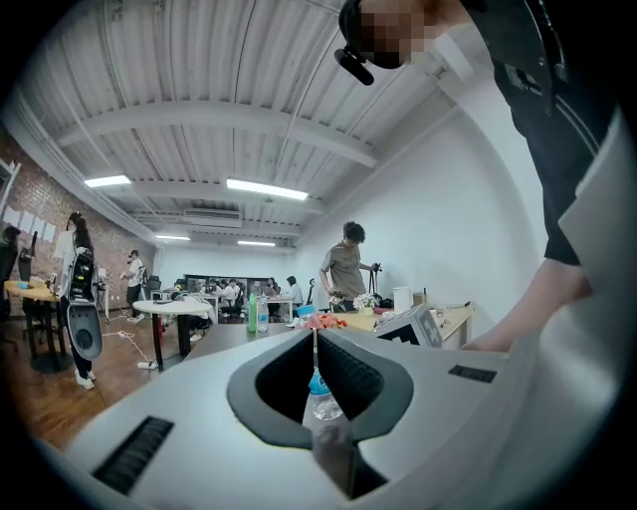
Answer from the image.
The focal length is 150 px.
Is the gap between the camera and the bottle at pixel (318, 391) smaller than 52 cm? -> yep
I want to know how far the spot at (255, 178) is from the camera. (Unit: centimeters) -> Around 260.5 cm.
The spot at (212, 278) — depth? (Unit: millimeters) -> It's 4438 mm away.
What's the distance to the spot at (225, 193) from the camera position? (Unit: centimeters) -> 266.4 cm.
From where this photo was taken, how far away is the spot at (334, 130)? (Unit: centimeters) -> 169.9 cm, roughly.
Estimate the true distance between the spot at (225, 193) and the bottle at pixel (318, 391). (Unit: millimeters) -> approx 3388 mm
